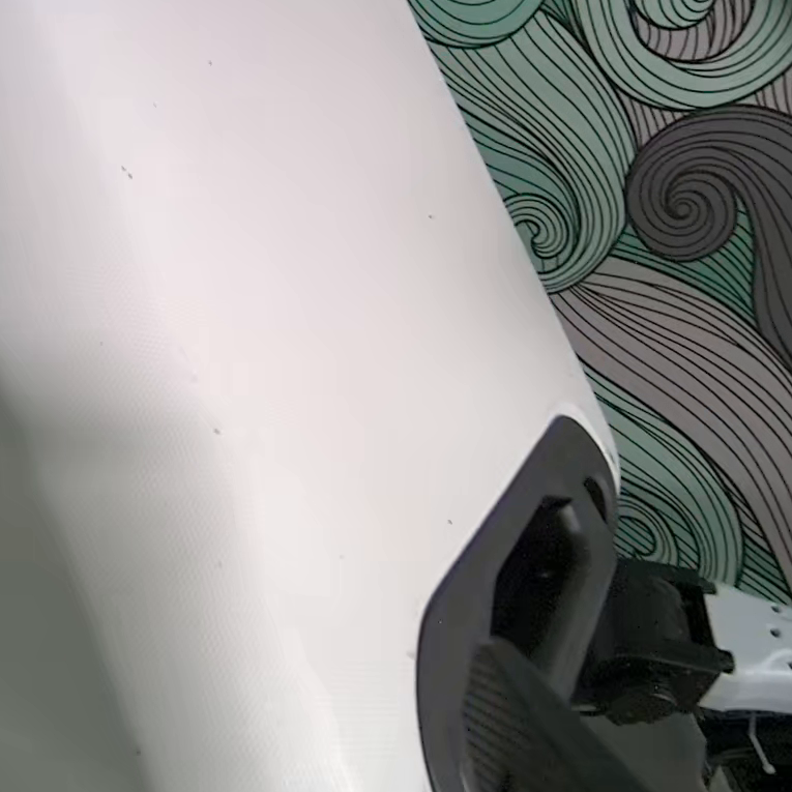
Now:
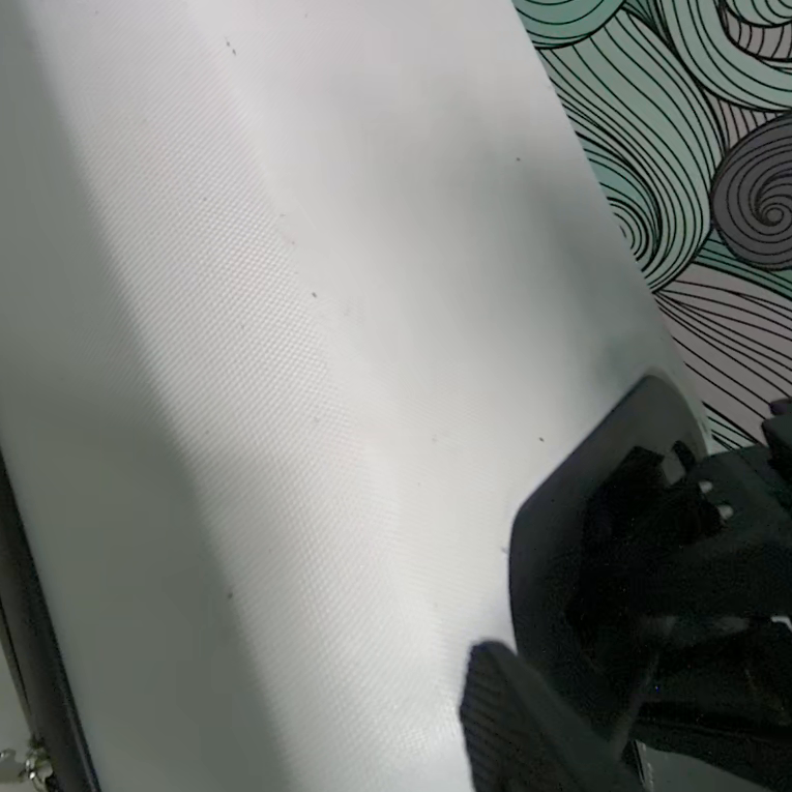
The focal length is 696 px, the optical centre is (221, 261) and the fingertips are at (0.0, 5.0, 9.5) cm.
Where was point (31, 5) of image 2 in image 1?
out of view
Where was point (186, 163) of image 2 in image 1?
[78, 310]
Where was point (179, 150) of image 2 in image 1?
[70, 297]
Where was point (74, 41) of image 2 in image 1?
out of view
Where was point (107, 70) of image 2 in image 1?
out of view
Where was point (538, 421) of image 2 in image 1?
[451, 498]
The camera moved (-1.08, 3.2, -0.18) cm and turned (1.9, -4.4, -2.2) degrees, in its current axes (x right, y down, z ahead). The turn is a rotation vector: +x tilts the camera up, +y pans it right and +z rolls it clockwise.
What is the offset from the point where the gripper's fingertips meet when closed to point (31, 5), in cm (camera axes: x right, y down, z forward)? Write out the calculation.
In image 1: out of view, so can't triangulate
Depth: about 14.9 cm
Right of the camera: about -4.1 cm
Down from the camera: about -5.1 cm
Offset = (right, down, depth) - fingertips = (-4.1, -5.1, 14.9) - (0.0, 5.0, 9.5) = (-4.1, -10.1, 5.4) cm
Between the fingers? no
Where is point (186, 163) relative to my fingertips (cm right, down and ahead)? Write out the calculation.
In image 1: (78, 310)
Lens distortion: small
Without the rotation = (78, 310) rotated by (-1.9, 4.4, 2.2) degrees = (130, 328)
Disparity in y = 328 - 163 = 165 px
Pixels from centre = 328 - 261 = 67 px
Depth = (focal length * move down - pixels from centre * move ahead) / disparity = (696 * 3.2 - 67 * (-0.18)) / 165 = (2227.2 - (-12.06)) / 165 = 2239.26 / 165 = 13.6 cm
Right of the camera = (x - centre x) * depth / focal length = (186 - 221) * 13.6 / 696 = -0.7 cm
Down from the camera = (y - centre y) * depth / focal length = (163 - 261) * 13.6 / 696 = -1.9 cm
Offset = (right, down, depth) - fingertips = (-0.7, -1.9, 13.6) - (0.0, 5.0, 9.5) = (-0.7, -6.9, 4.1) cm
Between the fingers? no
